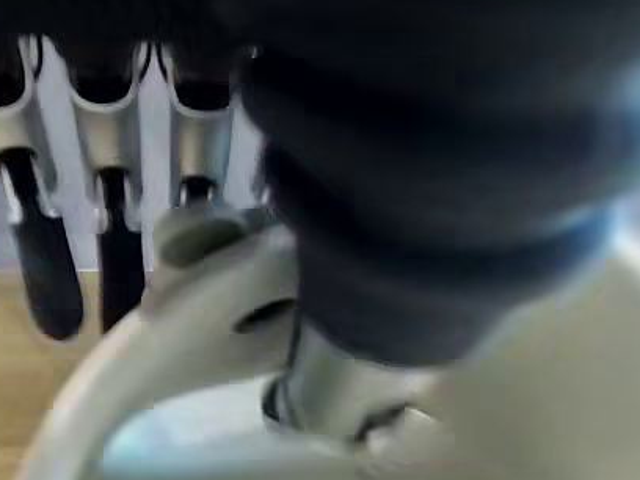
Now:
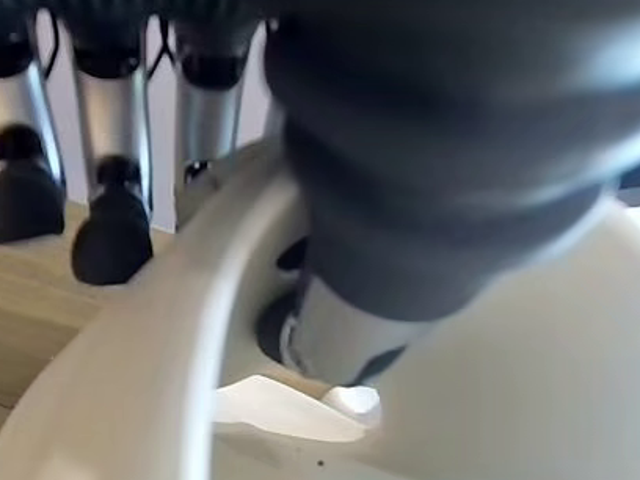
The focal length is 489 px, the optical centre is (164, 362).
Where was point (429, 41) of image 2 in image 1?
on the gripper
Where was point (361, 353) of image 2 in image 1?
on the gripper
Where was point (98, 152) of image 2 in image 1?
moved
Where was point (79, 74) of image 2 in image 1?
on the gripper
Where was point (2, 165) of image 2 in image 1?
moved
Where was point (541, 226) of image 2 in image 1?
on the gripper
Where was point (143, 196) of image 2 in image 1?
on the gripper
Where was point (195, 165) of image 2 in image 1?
on the gripper
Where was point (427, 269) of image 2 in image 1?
on the gripper
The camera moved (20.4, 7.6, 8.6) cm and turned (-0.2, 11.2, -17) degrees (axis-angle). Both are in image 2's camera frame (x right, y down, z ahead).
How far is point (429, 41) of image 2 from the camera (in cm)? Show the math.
In image 1: it moves with the camera, so can't triangulate
Depth by eye ≈ 4.6 cm
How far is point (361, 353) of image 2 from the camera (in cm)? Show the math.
In image 1: it moves with the camera, so can't triangulate
Depth by eye ≈ 9.0 cm
